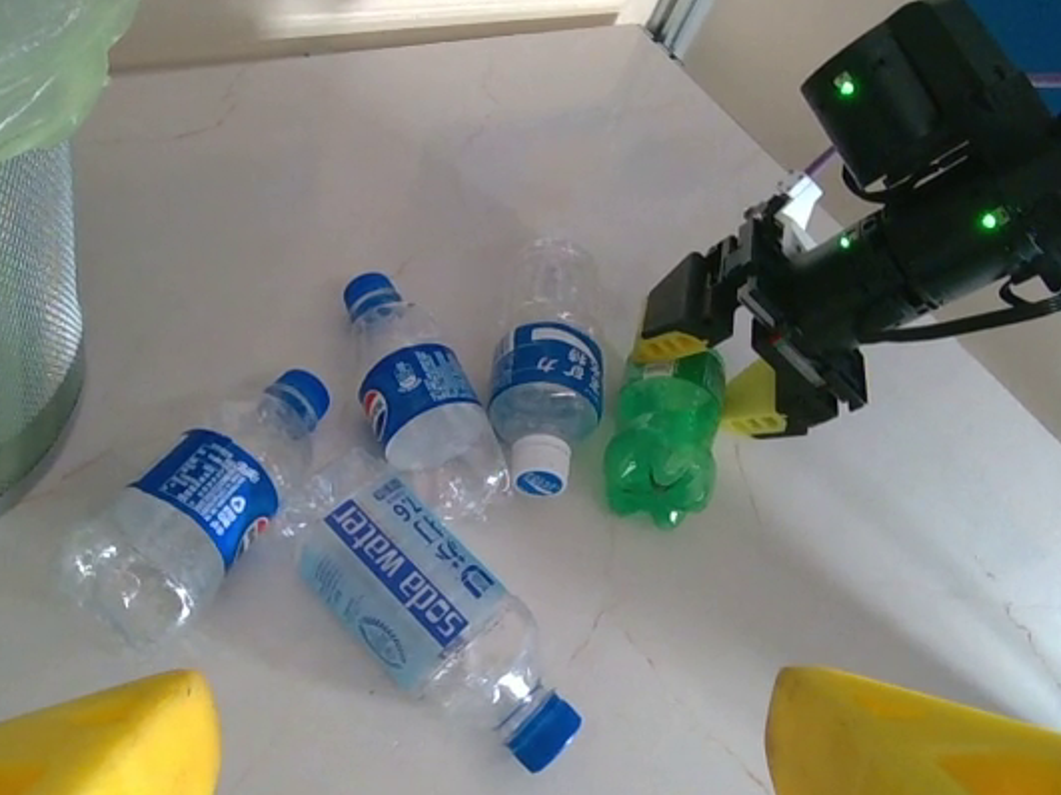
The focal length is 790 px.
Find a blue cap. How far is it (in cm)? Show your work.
Location: (546, 734)
Opposite edges: (520, 762), (571, 706)
Size in pixels = √((571 − 520)² + (762 − 706)²) = 76 px
Actual size ≈ 3.2 cm
Depth = focal length × actual size ÷ size in pixels = 790 × 3.2 ÷ 76 = 33.3 cm
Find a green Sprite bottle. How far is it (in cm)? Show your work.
Location: (662, 470)
Opposite edges: (653, 521), (672, 362)
Size in pixels = √((672 − 653)² + (521 − 362)²) = 160 px
Actual size ≈ 9.1 cm
Depth = focal length × actual size ÷ size in pixels = 790 × 9.1 ÷ 160 = 44.9 cm
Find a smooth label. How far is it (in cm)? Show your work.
Location: (208, 478)
Opposite edges: (171, 452), (261, 531)
Size in pixels = √((261 − 171)² + (531 − 452)²) = 120 px
Actual size ≈ 5.1 cm
Depth = focal length × actual size ÷ size in pixels = 790 × 5.1 ÷ 120 = 33.6 cm
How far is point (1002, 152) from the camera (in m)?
0.318
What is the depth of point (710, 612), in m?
0.435
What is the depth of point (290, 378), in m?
0.401
